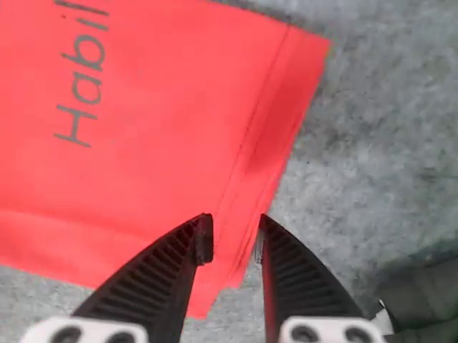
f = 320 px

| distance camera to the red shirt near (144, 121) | 14 cm |
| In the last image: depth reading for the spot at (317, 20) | 12 cm |
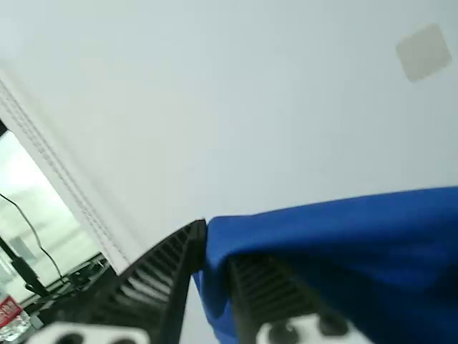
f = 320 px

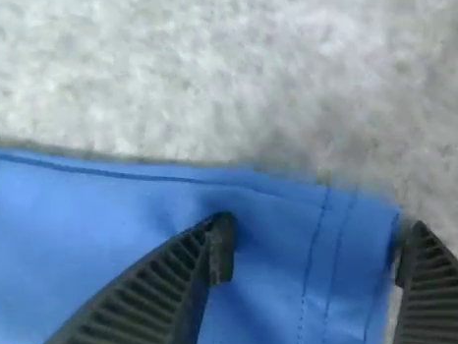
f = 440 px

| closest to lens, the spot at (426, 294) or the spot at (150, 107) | the spot at (426, 294) |
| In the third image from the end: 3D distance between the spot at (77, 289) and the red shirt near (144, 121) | 12 cm |
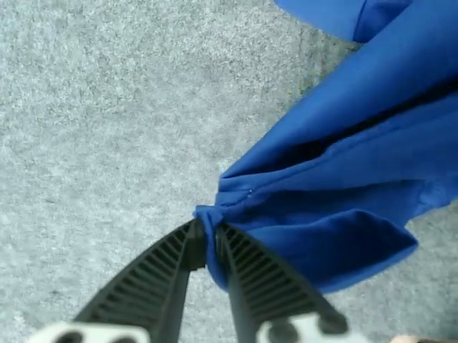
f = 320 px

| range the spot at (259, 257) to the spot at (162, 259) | 3 cm |
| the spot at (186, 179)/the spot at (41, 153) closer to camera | the spot at (186, 179) |
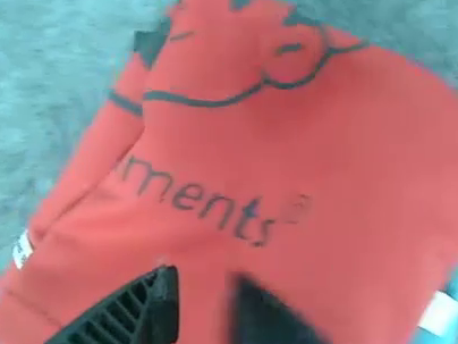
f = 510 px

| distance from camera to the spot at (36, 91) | 25 cm |
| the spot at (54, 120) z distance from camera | 25 cm |
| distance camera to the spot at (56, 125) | 25 cm |
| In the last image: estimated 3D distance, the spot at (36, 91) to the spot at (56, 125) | 2 cm |
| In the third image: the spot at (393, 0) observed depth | 11 cm |
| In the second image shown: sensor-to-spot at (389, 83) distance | 46 cm |
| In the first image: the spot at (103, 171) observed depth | 15 cm |
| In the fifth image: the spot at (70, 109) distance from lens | 25 cm |
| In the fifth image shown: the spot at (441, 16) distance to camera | 27 cm |
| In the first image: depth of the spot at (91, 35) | 13 cm |
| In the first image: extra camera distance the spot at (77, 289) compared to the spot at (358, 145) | 5 cm |
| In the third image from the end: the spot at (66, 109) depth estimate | 13 cm |
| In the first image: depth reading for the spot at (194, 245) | 12 cm |
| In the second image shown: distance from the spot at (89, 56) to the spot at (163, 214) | 27 cm |
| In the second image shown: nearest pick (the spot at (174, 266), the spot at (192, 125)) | the spot at (174, 266) |
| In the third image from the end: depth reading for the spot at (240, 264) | 13 cm |
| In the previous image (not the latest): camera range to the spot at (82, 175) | 26 cm |
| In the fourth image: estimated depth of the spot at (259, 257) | 11 cm |
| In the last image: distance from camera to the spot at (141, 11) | 26 cm |
